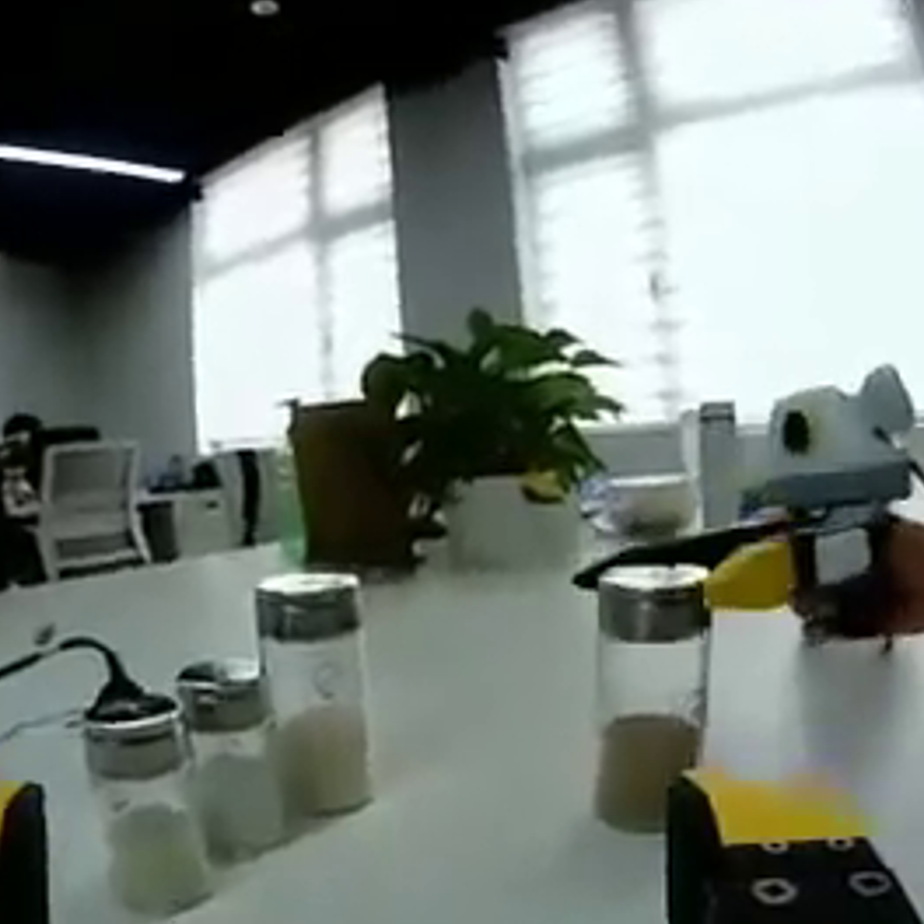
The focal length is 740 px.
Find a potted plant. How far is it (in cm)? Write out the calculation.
Location: (491, 411)
Edges: (404, 477), (616, 403)
Apparent span = √((616 − 404)² + (477 − 403)²) = 225 px
Physical span ≈ 32.9 cm
Depth = focal length × physical span / apparent span = 740 × 32.9 / 225 = 108.2 cm
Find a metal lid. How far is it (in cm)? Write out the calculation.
Location: (306, 603)
Edges: (257, 607), (358, 607)
Apparent span = 358 − 257 = 101 px
Physical span ≈ 5.1 cm
Depth = focal length × physical span / apparent span = 740 × 5.1 / 101 = 37.4 cm
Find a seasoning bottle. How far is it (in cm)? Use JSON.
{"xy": [656, 621], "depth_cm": 29.9}
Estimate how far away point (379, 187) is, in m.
3.384
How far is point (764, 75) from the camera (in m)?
2.064
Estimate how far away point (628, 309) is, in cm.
257.1
